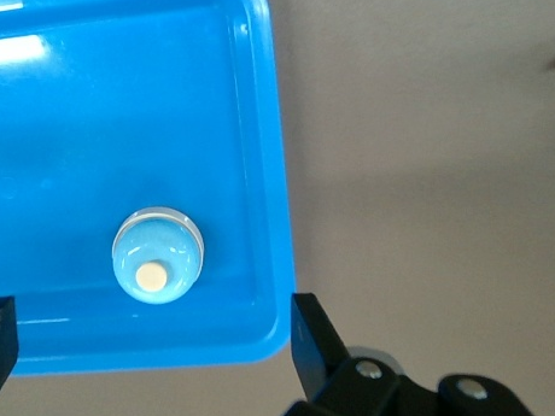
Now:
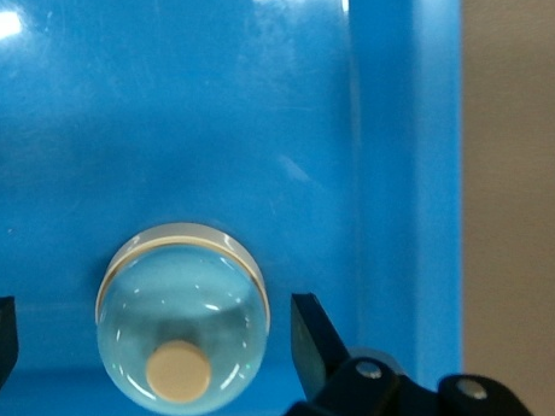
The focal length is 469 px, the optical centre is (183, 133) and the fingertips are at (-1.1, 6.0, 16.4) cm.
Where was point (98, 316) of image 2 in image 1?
[114, 256]
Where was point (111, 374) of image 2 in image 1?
[120, 283]
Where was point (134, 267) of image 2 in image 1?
[132, 229]
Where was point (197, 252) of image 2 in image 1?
[164, 221]
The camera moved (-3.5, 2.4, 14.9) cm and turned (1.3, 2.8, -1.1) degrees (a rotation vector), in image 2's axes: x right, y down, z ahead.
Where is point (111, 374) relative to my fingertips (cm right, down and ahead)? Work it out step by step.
In image 1: (120, 283)
Lens distortion: small
With the camera's turn undone = (120, 283) rotated by (-1.3, -2.8, 1.1) degrees = (93, 295)
Shift in y = 295 - 374 = -79 px
Pixels from centre = 295 - 133 = 162 px
Depth = (focal length · move down - pixels from centre · move ahead) / shift = (469 · 2.4 - 162 · 14.9) / (-79) = (1125.6 - 2413.8) / (-79) = -1288.2 / (-79) = 16.3 cm
Right of the camera = (x - centre x) · depth / focal length = (111 - 183) · 16.3 / 469 = -2.5 cm
Down from the camera = (y - centre y) · depth / focal length = (374 - 133) · 16.3 / 469 = 8.4 cm
Offset = (right, down, depth) - fingertips = (-2.5, 8.4, 16.3) - (-1.1, 6.0, 16.4) = (-1.4, 2.4, -0.1) cm
Between the fingers? no
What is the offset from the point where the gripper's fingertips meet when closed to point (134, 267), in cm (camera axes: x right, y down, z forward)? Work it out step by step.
In image 1: (132, 229)
Lens distortion: small, but the parallax is too slight for a reliable depth
Depth by eye ≈ 16.0 cm
Right of the camera = (x - centre x) · depth / focal length = (134 - 183) · 16.0 / 469 = -1.7 cm
Down from the camera = (y - centre y) · depth / focal length = (267 - 133) · 16.0 / 469 = 4.6 cm
Offset = (right, down, depth) - fingertips = (-1.7, 4.6, 16.0) - (-1.1, 6.0, 16.4) = (-0.6, -1.4, -0.4) cm
Between the fingers? maybe
